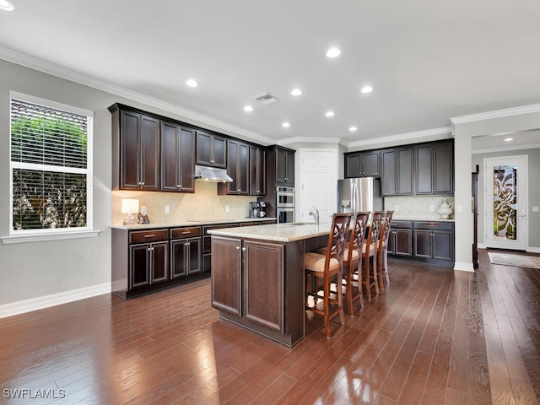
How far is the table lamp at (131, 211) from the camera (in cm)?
377.1
